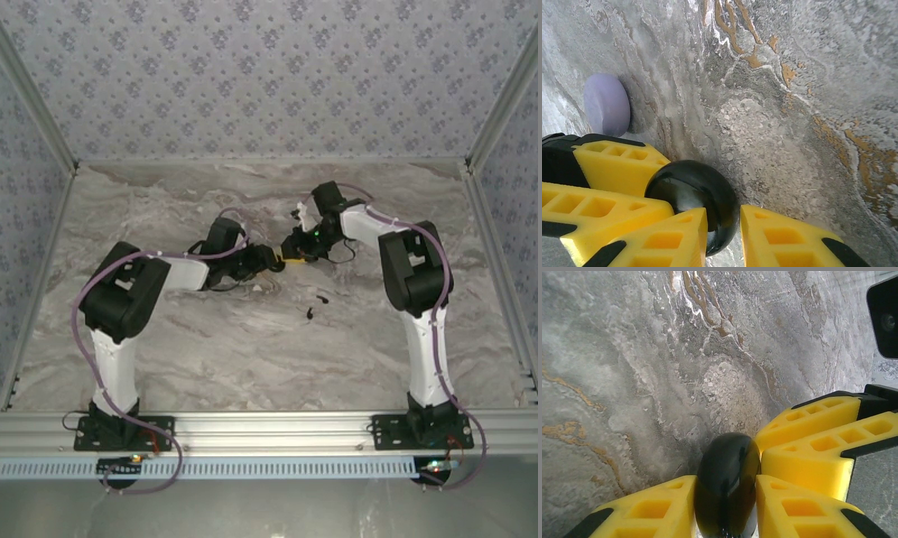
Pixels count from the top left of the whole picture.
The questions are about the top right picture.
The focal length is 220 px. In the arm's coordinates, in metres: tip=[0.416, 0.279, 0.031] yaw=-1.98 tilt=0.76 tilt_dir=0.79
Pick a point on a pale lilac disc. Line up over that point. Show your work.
Pale lilac disc: pixel (607, 104)
Where the gripper would land: (723, 215)
Gap right in the picture: about -0.099 m
Gap up in the picture: about 0.047 m
Picture right, in the arm's axes = (cos(yaw), sin(yaw)) = (cos(-1.98), sin(-1.98)) = (-0.398, -0.917)
Picture up, in the arm's axes = (-sin(yaw), cos(yaw)) = (0.917, -0.398)
Move = gap right * picture right + gap up * picture up = -0.099 * (-0.398, -0.917) + 0.047 * (0.917, -0.398) = (0.083, 0.072) m
Target = tip + move = (0.416, 0.279) + (0.083, 0.072) = (0.499, 0.351) m
Length of the move = sqrt(0.083^2 + 0.072^2) = 0.110 m
Lined up already (within 0.02 m)? 0.110 >= 0.02, so no
